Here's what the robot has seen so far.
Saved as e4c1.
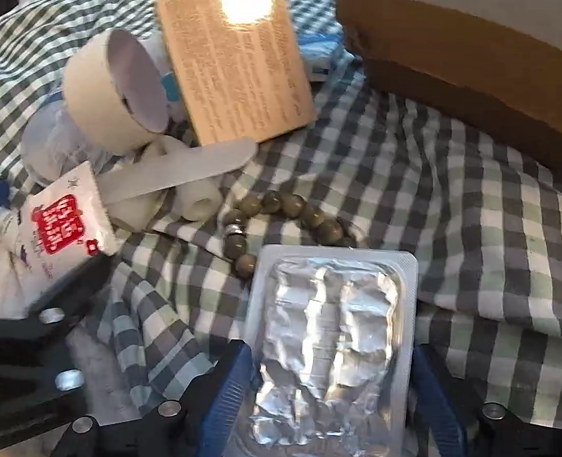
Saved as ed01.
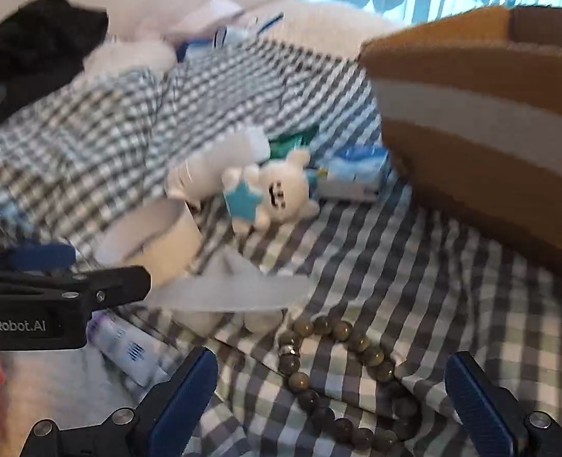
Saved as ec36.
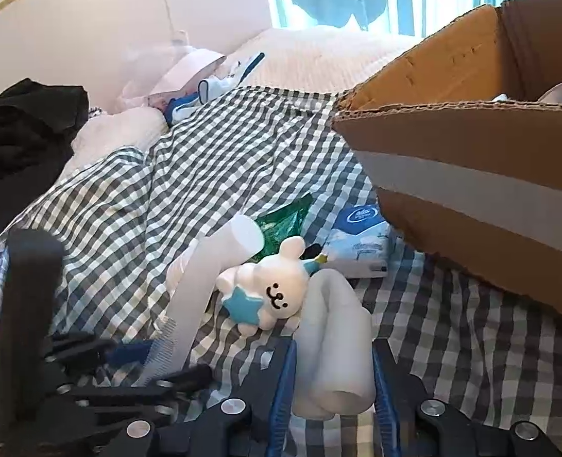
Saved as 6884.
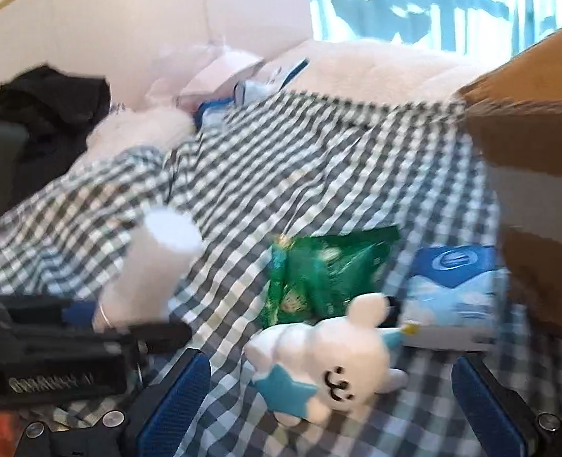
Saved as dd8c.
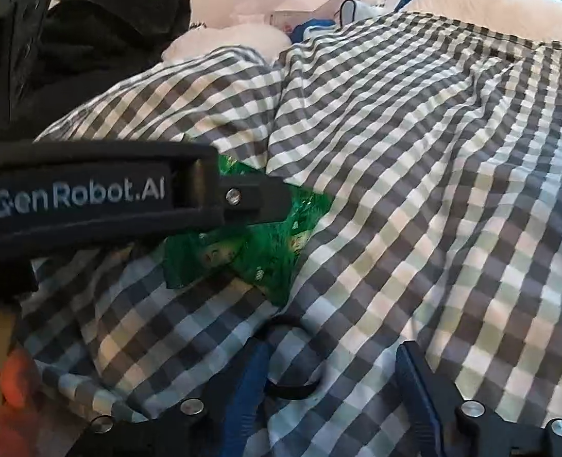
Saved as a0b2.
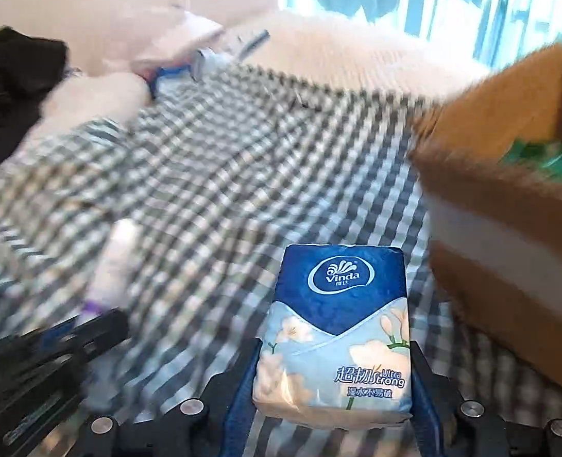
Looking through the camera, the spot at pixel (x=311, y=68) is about 430 mm away.
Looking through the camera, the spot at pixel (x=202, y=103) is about 383 mm away.
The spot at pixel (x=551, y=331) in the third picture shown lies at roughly 123 mm from the camera.
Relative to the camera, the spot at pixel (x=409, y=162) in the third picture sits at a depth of 140 mm.
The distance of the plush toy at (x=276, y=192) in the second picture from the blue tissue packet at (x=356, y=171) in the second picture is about 68 mm.
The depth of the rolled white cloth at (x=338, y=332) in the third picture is 112 mm.
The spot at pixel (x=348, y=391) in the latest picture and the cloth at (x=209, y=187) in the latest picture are 242 mm apart.
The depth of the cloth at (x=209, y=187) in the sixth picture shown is 293 mm.
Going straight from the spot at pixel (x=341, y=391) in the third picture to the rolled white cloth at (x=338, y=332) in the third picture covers 25 mm.
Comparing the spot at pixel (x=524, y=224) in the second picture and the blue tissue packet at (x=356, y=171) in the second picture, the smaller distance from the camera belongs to the spot at pixel (x=524, y=224) in the second picture.
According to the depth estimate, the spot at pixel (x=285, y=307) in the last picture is 109 mm from the camera.
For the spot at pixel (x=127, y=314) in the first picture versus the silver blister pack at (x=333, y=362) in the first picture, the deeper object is the spot at pixel (x=127, y=314) in the first picture.
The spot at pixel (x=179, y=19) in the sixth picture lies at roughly 517 mm from the camera.
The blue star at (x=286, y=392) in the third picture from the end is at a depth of 123 mm.
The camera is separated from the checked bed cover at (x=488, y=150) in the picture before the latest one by 163 mm.
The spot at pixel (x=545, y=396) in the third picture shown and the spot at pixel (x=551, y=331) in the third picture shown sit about 50 mm from each other.
